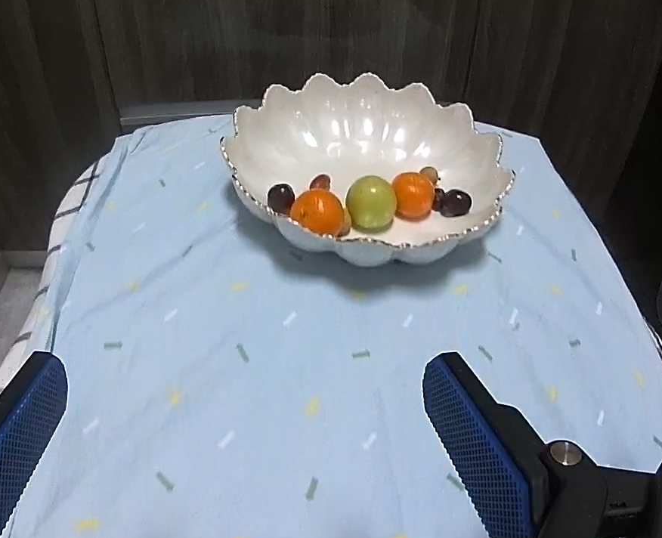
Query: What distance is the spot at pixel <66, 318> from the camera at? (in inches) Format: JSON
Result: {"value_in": 13.3}
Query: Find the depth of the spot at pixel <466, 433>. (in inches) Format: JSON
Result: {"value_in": 3.7}
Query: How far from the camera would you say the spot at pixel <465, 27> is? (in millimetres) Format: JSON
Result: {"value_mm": 648}
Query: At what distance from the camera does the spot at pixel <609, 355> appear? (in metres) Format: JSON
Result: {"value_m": 0.359}
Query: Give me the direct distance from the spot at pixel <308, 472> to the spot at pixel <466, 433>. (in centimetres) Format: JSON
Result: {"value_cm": 22.2}
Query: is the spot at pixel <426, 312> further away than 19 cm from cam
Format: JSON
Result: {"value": true}
